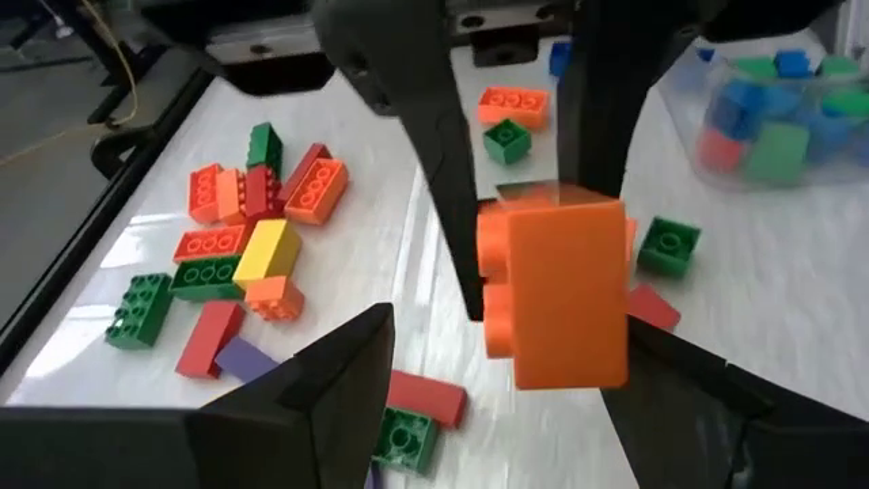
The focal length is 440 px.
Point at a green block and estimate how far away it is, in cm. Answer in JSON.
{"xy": [140, 314], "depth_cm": 36.3}
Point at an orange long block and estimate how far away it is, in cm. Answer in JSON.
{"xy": [520, 103], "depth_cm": 42.4}
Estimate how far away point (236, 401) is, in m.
0.062
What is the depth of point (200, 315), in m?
0.355
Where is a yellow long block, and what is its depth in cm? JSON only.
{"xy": [273, 249], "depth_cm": 36.1}
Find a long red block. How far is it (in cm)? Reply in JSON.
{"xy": [219, 325], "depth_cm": 34.5}
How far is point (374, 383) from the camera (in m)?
0.088
